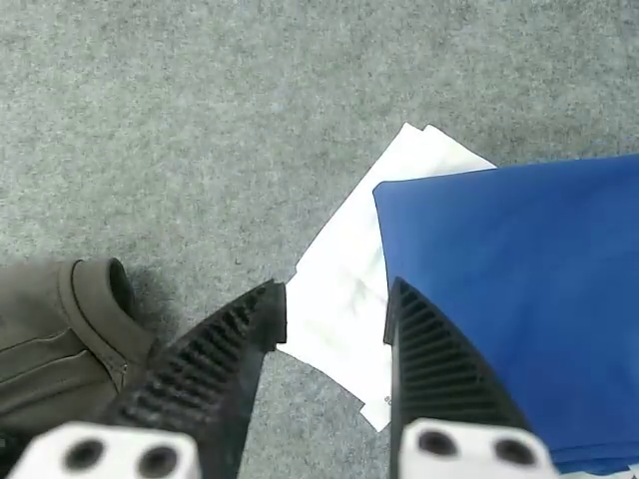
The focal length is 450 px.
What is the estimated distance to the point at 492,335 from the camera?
21.4 cm

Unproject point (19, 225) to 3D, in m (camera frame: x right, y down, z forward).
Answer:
(-0.171, -0.005, 0.264)

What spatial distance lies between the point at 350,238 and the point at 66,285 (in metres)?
0.154

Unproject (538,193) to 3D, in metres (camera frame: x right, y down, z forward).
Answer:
(0.109, -0.019, 0.222)

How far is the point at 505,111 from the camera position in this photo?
0.257 metres

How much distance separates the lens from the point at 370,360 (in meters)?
0.234

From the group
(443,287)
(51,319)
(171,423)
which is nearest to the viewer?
(171,423)

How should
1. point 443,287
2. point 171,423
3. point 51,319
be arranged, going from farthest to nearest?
point 51,319 > point 443,287 > point 171,423

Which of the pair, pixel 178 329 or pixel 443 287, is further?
pixel 178 329

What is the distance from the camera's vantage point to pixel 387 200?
0.767 ft

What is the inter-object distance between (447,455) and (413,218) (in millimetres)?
159

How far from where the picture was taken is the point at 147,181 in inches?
10.37

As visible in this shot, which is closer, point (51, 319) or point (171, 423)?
point (171, 423)

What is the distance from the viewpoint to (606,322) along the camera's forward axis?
0.213 meters

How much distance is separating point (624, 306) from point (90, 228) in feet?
0.922

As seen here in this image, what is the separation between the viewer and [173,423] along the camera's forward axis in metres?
0.081

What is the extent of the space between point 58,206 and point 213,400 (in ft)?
0.736

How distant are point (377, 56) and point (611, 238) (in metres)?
0.155

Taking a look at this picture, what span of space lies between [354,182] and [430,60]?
0.082 metres

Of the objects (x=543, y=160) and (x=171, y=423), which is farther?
(x=543, y=160)

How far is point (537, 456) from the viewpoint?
0.245 feet

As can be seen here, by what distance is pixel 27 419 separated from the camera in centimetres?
25.5

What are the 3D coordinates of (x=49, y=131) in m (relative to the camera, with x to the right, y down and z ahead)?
(-0.156, -0.060, 0.268)
